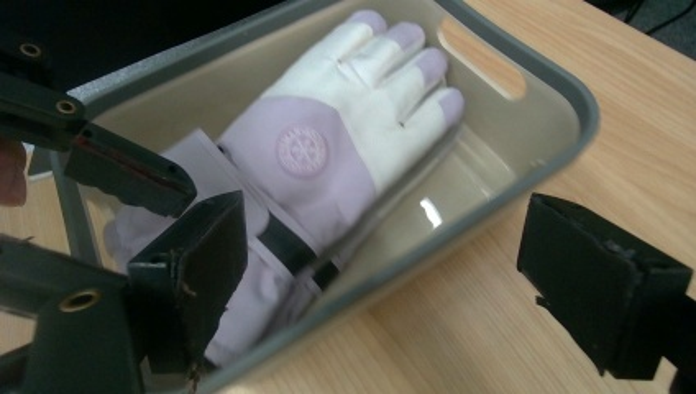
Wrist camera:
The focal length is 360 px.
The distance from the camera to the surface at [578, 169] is 26.5 cm.
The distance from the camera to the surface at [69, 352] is 5.0 cm.
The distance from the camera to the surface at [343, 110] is 21.3 cm.
